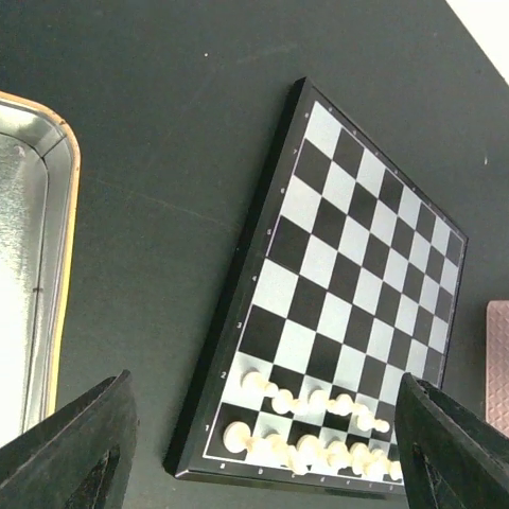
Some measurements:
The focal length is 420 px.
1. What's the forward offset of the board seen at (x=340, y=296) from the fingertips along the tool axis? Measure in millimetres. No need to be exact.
208mm
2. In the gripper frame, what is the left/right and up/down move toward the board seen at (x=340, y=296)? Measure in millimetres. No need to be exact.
55mm to the right and 96mm down
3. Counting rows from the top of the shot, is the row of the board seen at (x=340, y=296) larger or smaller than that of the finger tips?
smaller
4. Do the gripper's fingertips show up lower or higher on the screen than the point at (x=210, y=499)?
higher
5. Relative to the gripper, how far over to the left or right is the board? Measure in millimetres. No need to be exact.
55mm to the right
